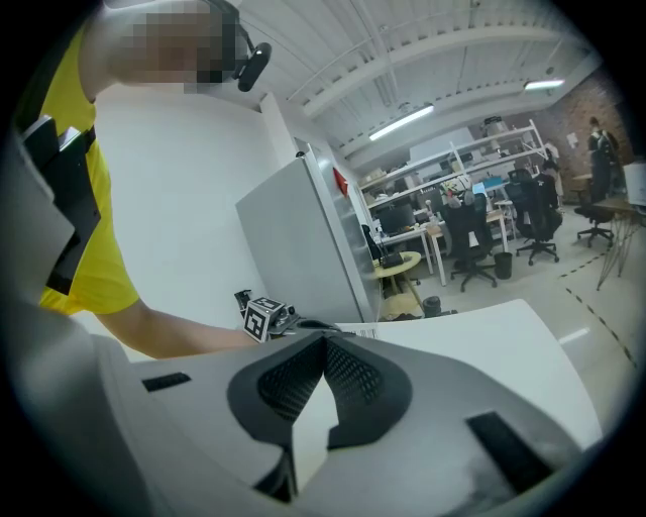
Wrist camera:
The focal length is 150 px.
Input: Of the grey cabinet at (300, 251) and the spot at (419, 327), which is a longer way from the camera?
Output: the grey cabinet at (300, 251)
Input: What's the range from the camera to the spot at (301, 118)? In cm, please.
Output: ~147.8 cm
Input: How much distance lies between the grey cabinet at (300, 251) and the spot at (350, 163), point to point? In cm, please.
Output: ~352.3 cm
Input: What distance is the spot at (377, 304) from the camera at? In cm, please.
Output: ~78.8 cm
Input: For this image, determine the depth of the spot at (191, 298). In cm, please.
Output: ~58.9 cm
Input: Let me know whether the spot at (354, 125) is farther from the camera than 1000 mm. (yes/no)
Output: yes
